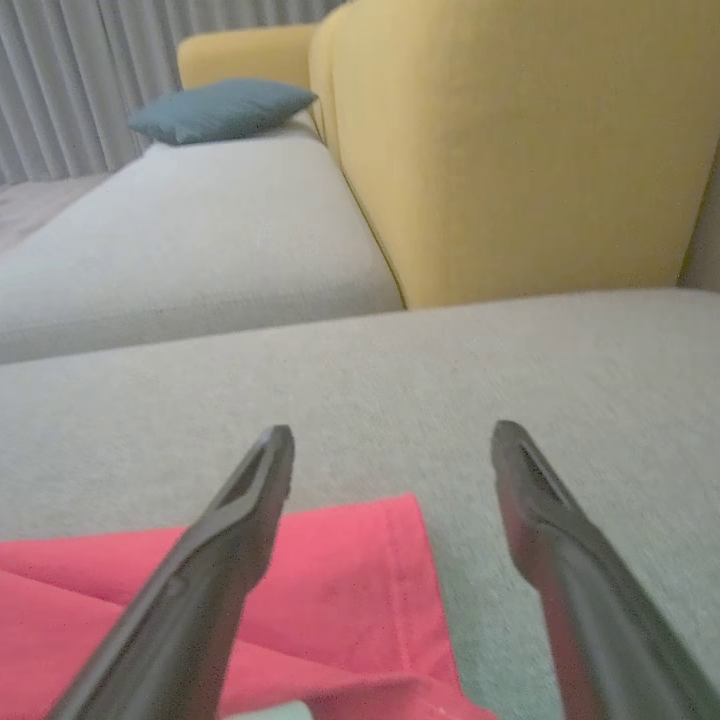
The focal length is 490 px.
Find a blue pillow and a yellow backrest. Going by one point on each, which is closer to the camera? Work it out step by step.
Blue pillow: pixel (231, 108), depth ≈ 145.6 cm
Yellow backrest: pixel (525, 118), depth ≈ 43.4 cm
Compare the depths: 43.4 < 145.6
Closer to the camera: yellow backrest
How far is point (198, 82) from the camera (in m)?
2.42
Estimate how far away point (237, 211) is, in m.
0.73
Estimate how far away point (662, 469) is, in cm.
23.6
